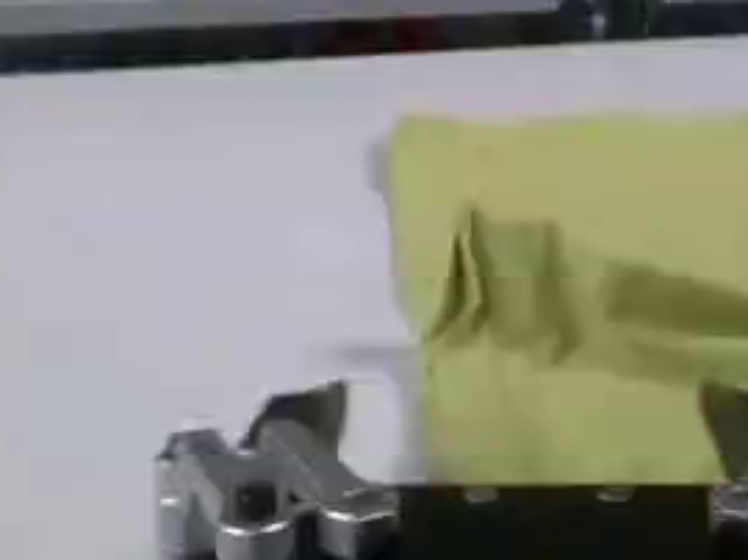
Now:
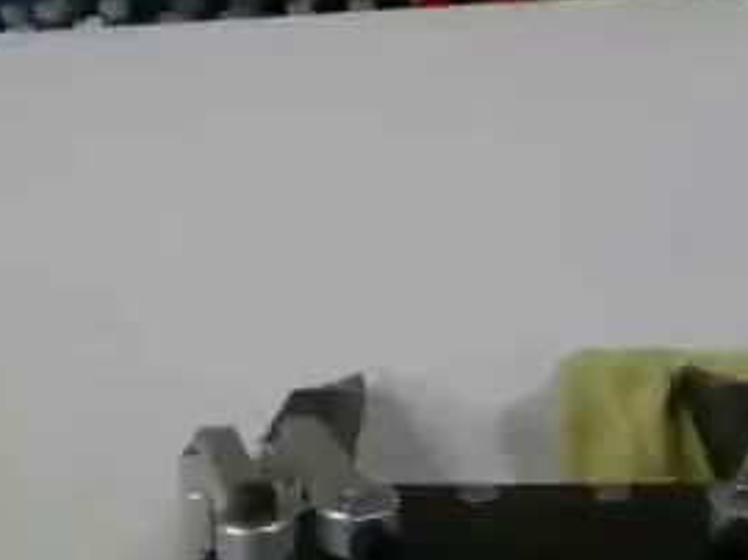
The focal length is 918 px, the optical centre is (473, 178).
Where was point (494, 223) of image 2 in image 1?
[348, 183]
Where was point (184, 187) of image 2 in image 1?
[126, 167]
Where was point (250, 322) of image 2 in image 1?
[169, 237]
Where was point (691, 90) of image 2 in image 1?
[511, 107]
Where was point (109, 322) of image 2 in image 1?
[69, 239]
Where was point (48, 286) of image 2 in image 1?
[25, 221]
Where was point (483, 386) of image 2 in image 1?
[323, 265]
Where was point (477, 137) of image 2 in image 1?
[347, 136]
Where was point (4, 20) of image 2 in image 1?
out of view
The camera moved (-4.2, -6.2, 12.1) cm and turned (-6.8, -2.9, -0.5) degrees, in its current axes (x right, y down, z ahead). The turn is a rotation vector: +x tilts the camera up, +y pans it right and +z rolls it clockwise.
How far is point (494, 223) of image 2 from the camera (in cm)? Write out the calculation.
Match in image 1: (348, 183)
Lens distortion: small
With the camera's turn undone = (348, 183) rotated by (6.8, 2.9, 0.5) degrees = (395, 73)
Shift in y = 73 − 223 = -150 px
Pixels from centre = 73 − 178 = -105 px
Depth = (focal length × move down − pixels from centre × move ahead) / shift = (918 × (-6.2) − (-105) × 12.1) / (-150) = (-5691.6 − (-1270.5)) / (-150) = -4421.1 / (-150) = 29.5 cm
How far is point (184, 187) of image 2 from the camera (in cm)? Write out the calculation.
Match in image 1: (126, 167)
Lens distortion: small
With the camera's turn undone = (126, 167) rotated by (6.8, 2.9, 0.5) degrees = (176, 56)
Shift in y = 56 − 187 = -131 px
Pixels from centre = 56 − 178 = -122 px
Depth = (focal length × move down − pixels from centre × move ahead) / shift = (918 × (-6.2) − (-122) × 12.1) / (-131) = (-5691.6 − (-1476.2)) / (-131) = -4215.4 / (-131) = 32.2 cm
